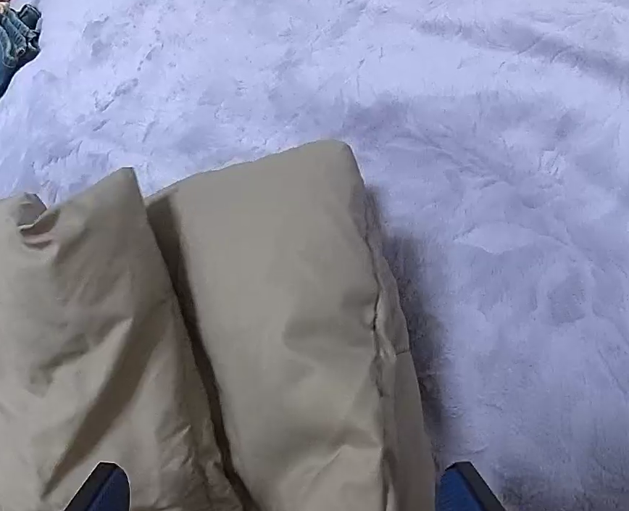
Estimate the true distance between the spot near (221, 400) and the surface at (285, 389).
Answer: 3 cm
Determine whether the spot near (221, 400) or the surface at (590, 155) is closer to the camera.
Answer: the spot near (221, 400)
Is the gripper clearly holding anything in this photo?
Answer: No, its fingers are wide apart and it isn't clearly gripping anything.
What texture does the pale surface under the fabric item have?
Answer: Soft and fluffy, like plush
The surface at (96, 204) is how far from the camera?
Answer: 14 cm
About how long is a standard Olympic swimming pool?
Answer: 50 metres
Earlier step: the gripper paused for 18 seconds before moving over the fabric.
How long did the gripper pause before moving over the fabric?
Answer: It paused for 18 seconds.
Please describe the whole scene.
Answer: A puffy, folded beige fabric item lies on a soft, pale purple-blue covering. A bit of blue denim-like fabric shows in the top left corner, and two dark gripper fingertips with blue on them poke in at the bottom edge.
